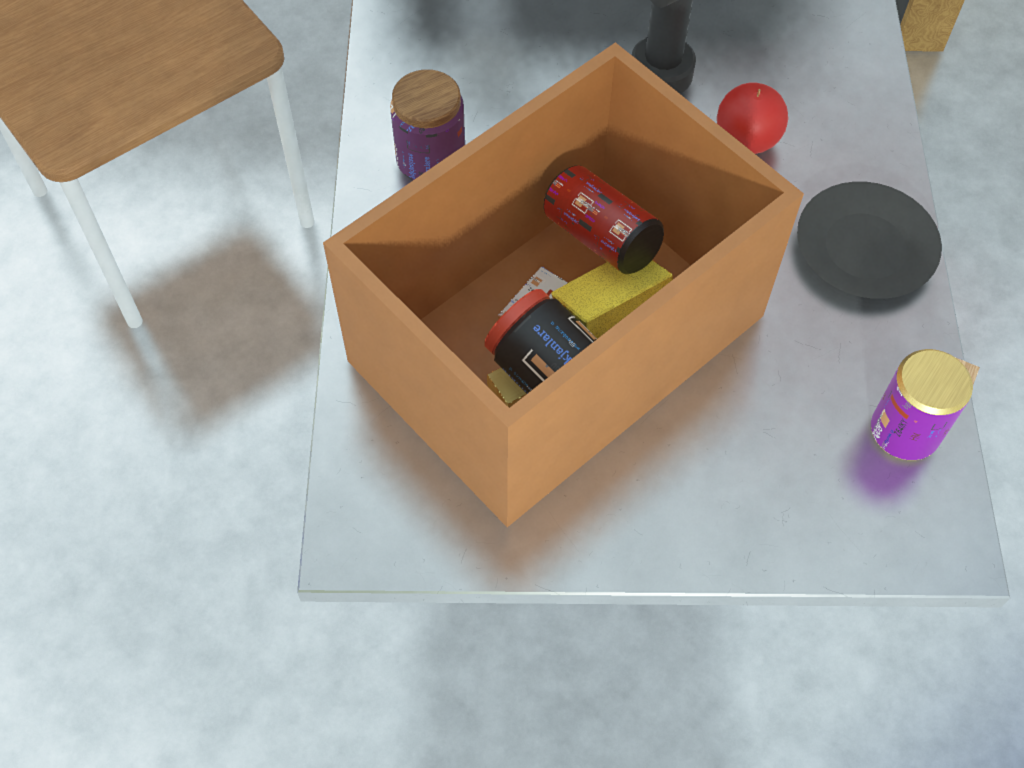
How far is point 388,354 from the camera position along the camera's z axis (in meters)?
1.252

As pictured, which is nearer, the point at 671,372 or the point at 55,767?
the point at 671,372

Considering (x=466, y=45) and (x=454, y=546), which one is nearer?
(x=454, y=546)

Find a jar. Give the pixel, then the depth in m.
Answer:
[426,120], 1.411 m

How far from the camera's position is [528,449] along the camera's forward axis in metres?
1.179

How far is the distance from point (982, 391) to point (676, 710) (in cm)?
82.9

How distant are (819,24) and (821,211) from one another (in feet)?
1.009

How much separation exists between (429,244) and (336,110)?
1.418 meters

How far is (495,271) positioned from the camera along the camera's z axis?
144.4cm

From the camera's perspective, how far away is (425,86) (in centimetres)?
143.3

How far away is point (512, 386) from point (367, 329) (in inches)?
6.59

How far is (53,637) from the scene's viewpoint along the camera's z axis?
2.089 metres

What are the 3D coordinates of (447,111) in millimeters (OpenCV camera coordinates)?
(-71, -301, 1416)

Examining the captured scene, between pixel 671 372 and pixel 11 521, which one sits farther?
pixel 11 521

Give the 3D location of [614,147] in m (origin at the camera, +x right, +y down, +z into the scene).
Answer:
(0.114, -0.262, 1.424)

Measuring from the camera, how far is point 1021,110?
8.696 ft

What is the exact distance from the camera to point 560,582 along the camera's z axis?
126.8cm

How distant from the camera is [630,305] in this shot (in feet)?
4.332
